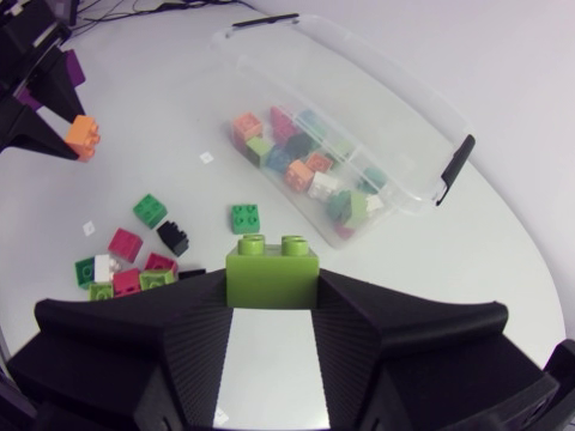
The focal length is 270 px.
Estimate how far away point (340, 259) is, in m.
0.338
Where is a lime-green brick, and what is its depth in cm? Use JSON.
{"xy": [272, 274], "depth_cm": 10.5}
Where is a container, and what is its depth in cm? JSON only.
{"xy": [388, 114], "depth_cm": 33.4}
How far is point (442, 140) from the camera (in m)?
0.291
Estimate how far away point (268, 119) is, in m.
0.284
